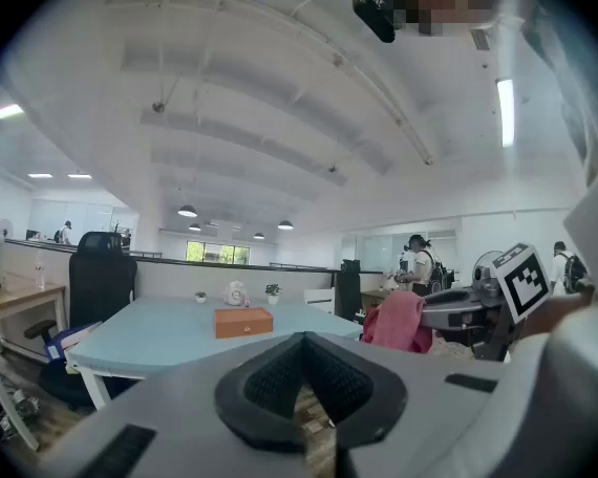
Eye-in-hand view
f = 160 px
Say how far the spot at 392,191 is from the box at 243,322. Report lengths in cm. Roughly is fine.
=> ~413 centimetres
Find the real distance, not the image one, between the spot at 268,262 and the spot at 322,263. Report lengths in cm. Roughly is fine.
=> ~208 centimetres
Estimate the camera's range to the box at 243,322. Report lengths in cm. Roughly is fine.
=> ~56 centimetres
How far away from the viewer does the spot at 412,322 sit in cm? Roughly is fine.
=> ~16 centimetres
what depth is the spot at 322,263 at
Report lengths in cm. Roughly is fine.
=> ~528 centimetres
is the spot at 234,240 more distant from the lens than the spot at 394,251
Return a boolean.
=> True
